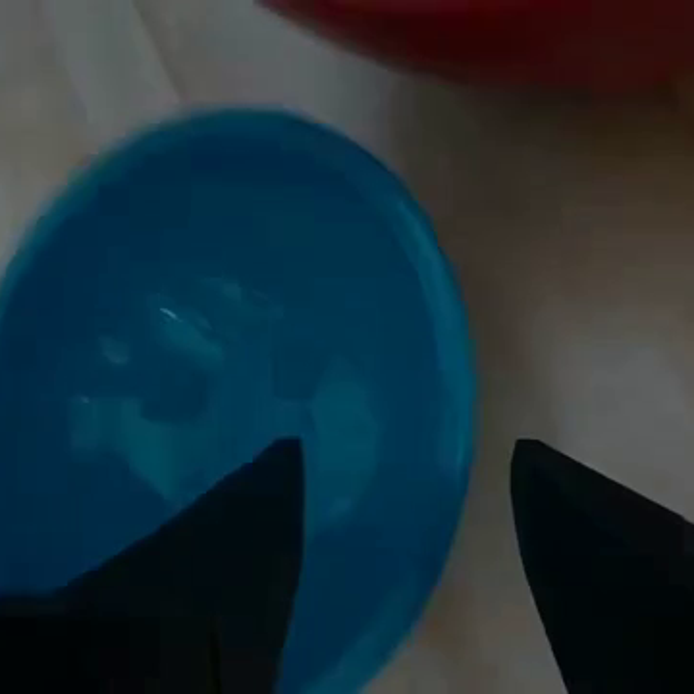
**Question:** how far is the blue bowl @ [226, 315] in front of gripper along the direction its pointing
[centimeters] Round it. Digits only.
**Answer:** 9

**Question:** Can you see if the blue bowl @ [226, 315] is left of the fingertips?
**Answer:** yes

